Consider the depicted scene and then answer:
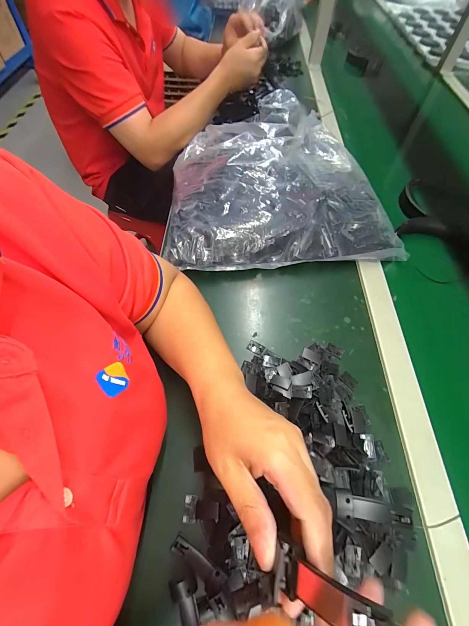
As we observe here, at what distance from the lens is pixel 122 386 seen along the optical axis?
23.0cm

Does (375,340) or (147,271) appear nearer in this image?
(147,271)

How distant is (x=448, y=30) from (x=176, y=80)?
48.75 inches

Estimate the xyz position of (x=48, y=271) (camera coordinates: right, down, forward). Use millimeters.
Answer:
(-118, -26, 180)

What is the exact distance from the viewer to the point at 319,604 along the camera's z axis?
0.450 ft

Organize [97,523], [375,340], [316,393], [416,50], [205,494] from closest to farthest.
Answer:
[97,523], [205,494], [316,393], [375,340], [416,50]

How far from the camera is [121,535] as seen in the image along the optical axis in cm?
20.9

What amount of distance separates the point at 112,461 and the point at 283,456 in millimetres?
129

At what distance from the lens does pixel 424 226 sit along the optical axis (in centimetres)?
53.2

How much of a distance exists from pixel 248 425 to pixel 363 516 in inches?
6.05

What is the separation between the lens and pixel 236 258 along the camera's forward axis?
46.0 cm

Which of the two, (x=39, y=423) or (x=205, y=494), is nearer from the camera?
(x=39, y=423)

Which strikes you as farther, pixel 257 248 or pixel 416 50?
pixel 416 50

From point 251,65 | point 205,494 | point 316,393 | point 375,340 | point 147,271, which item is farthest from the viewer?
point 251,65

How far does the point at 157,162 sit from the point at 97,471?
0.670 metres

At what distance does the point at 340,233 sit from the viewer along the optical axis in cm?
46.1

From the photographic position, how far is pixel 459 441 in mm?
539

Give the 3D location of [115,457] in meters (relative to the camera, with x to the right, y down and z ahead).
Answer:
(-0.090, 0.109, 0.213)

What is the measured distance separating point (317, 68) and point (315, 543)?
132.9 cm

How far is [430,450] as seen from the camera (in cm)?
33.0

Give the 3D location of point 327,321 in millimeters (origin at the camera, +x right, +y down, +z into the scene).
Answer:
(143, 14, 437)

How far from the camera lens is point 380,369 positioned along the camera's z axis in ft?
1.304

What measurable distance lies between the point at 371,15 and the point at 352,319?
71.23 inches
